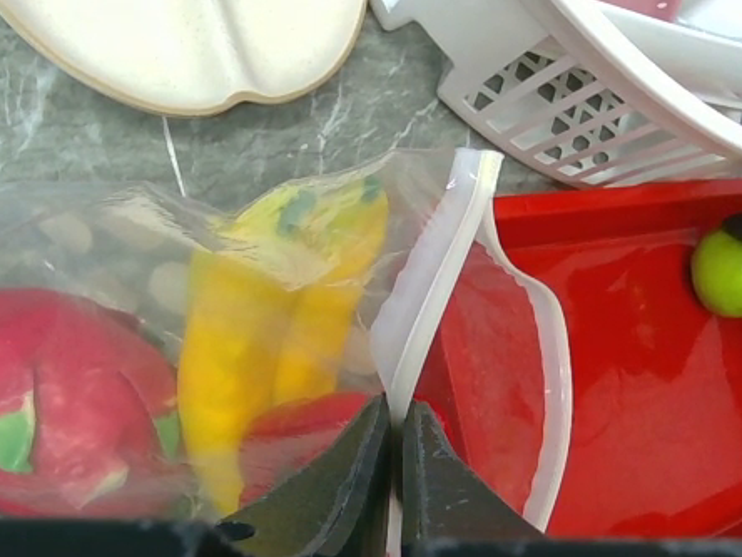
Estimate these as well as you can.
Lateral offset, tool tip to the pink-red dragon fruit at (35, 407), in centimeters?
Left: 14.3 centimeters
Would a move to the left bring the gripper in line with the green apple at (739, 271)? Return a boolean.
False
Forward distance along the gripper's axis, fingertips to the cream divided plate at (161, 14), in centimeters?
27.4 centimeters
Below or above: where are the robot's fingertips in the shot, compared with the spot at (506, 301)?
Below
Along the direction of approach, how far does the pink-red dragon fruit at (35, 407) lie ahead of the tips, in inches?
2.1 inches
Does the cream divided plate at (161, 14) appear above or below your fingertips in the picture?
Above
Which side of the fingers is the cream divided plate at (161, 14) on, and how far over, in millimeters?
Left: 141 millimeters
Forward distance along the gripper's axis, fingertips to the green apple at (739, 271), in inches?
10.8 inches
